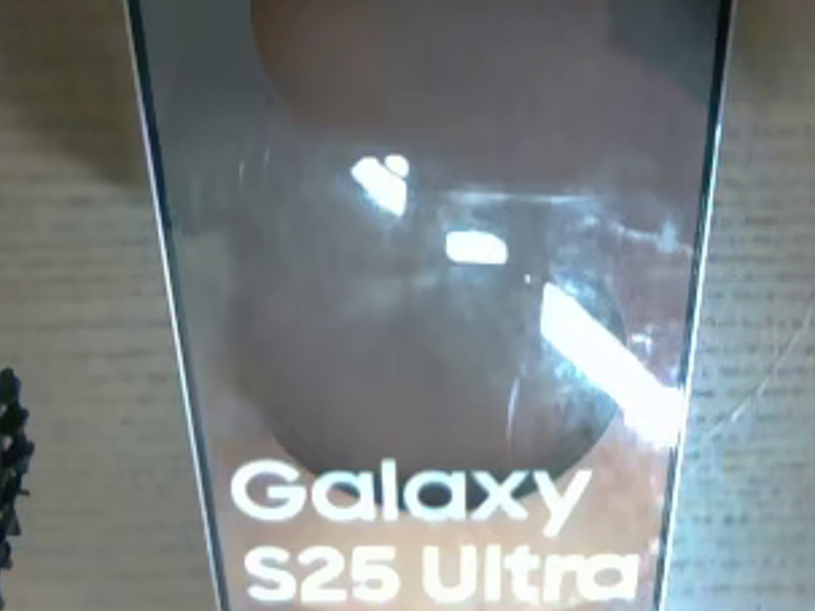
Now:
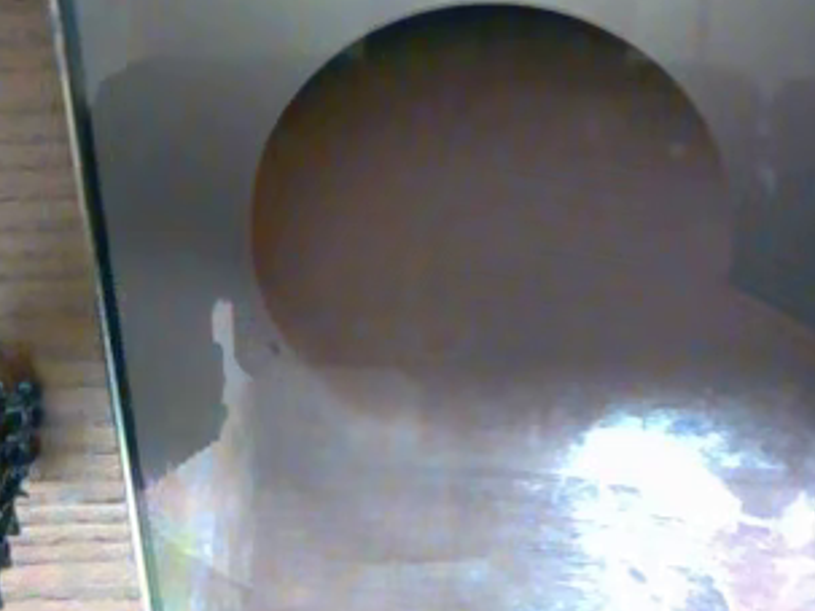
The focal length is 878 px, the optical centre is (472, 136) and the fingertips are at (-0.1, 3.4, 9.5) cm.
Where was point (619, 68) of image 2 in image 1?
out of view
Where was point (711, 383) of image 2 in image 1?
[600, 132]
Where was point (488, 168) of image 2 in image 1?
out of view
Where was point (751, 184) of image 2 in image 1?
out of view
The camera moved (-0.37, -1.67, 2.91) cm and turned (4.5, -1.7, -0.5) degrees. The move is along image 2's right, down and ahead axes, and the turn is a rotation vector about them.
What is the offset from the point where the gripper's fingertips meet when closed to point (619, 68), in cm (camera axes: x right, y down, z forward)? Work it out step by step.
Same point in image 1: out of view, so can't triangulate
Estimated depth ≈ 7.7 cm
Right of the camera = (x - centre x) × depth / focal length = (619 - 472) × 7.7 / 878 = 1.3 cm
Down from the camera = (y - centre y) × depth / focal length = (68 - 136) × 7.7 / 878 = -0.6 cm
Offset = (right, down, depth) - fingertips = (1.3, -0.6, 7.7) - (-0.1, 3.4, 9.5) = (1.4, -4.0, -1.8) cm
Would closing now pinch that exact spot? no
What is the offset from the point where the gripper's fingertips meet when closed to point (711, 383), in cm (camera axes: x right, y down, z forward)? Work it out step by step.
Same point in image 1: (600, 132)
Lens distortion: small
Corrected for the turn = (600, 132) rotated by (-4.5, 1.7, 0.5) degrees = (627, 202)
Disparity in y = 202 - 383 = -181 px
Pixels from centre = 202 - 136 = 66 px
Depth = (focal length × move down - pixels from centre × move ahead) / disparity = (878 × (-1.67) - 66 × 2.91) / (-181) = (-1466.26 - 192.06) / (-181) = -1658.32 / (-181) = 9.2 cm
Right of the camera = (x - centre x) × depth / focal length = (711 - 472) × 9.2 / 878 = 2.5 cm
Down from the camera = (y - centre y) × depth / focal length = (383 - 136) × 9.2 / 878 = 2.6 cm
Offset = (right, down, depth) - fingertips = (2.5, 2.6, 9.2) - (-0.1, 3.4, 9.5) = (2.6, -0.8, -0.3) cm
Would closing now pinch that exact spot? maybe
